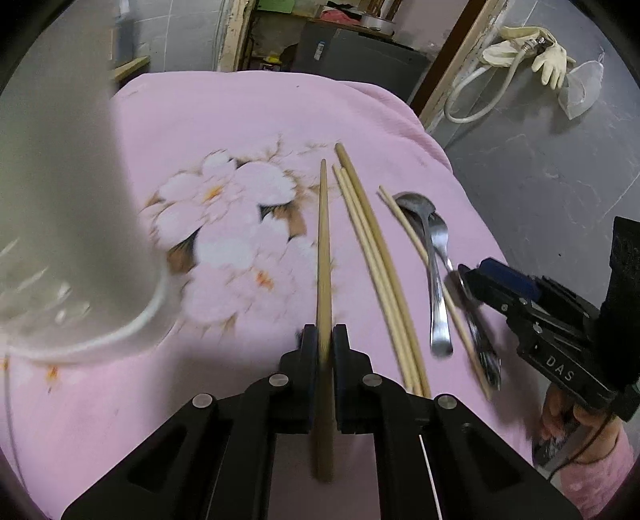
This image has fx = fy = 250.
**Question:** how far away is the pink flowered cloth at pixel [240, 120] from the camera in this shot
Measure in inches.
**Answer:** Maybe 7.9 in.

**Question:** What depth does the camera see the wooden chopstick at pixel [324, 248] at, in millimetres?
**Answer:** The depth is 156 mm.

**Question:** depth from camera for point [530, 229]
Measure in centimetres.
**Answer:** The camera is 52.5 cm from point [530, 229].

